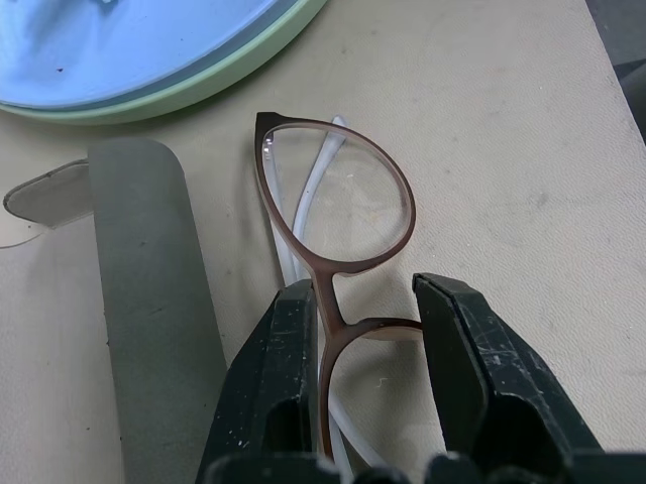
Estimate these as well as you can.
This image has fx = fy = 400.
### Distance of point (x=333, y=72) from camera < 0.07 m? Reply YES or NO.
NO.

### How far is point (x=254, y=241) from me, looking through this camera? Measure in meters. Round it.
0.13 m.

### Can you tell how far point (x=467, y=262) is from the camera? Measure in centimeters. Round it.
11 cm.

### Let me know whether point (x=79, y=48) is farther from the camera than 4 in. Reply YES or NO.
YES.

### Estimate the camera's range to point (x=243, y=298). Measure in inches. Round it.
5 in.

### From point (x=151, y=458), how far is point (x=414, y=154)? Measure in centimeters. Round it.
11 cm.

